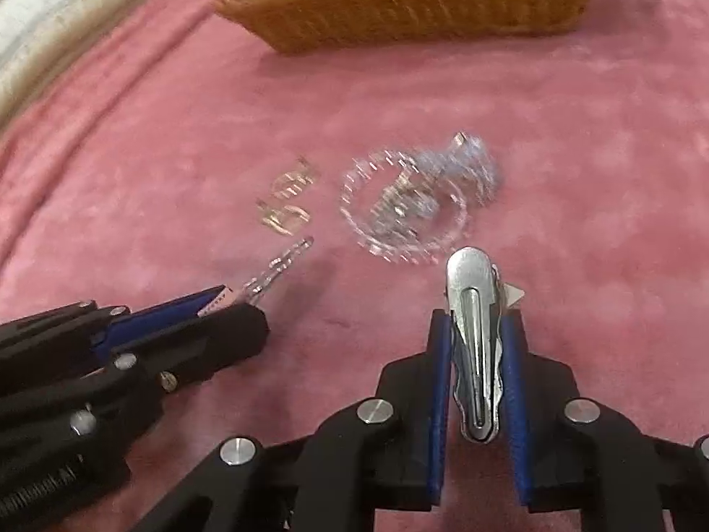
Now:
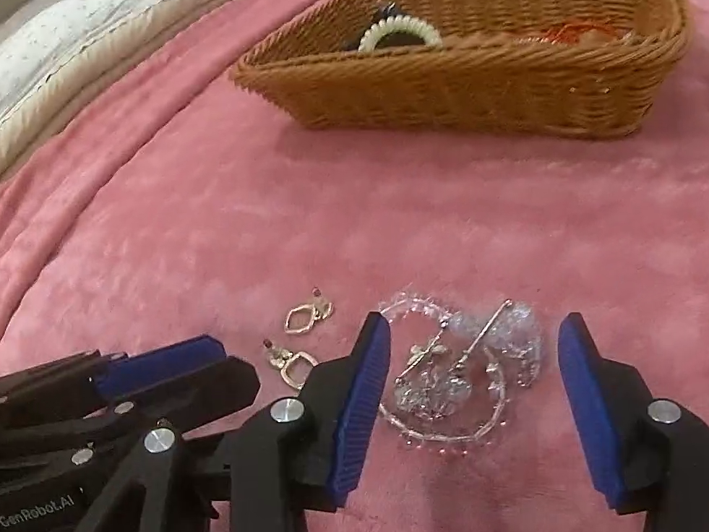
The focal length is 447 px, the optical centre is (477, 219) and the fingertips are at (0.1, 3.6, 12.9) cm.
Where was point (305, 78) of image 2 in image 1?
[284, 0]
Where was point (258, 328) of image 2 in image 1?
[251, 198]
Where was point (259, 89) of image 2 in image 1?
[240, 19]
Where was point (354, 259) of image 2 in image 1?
[334, 137]
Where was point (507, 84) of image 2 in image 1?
out of view
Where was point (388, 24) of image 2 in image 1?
out of view
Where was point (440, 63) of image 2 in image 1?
out of view
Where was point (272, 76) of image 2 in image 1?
[254, 3]
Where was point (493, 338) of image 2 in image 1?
[453, 168]
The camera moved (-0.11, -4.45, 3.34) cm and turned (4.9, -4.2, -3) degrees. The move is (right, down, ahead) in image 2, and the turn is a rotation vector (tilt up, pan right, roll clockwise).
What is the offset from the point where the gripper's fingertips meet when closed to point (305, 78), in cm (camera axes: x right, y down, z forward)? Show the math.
Match in image 1: (284, 0)
Lens distortion: too large to triangulate
Estimated depth ≈ 22.4 cm
Right of the camera ≈ -9.5 cm
Down from the camera ≈ -7.7 cm
Offset = (right, down, depth) - fingertips = (-9.5, -7.7, 22.4) - (0.1, 3.6, 12.9) = (-9.6, -11.3, 9.5) cm
Between the fingers? no
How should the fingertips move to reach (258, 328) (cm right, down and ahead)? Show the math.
Match in image 1: (251, 198)
Lens distortion: too large to triangulate
Estimated depth ≈ 17.3 cm
Right of the camera ≈ -9.5 cm
Down from the camera ≈ 4.7 cm
Offset = (right, down, depth) - fingertips = (-9.5, 4.7, 17.3) - (0.1, 3.6, 12.9) = (-9.6, 1.1, 4.4) cm
Between the fingers? no
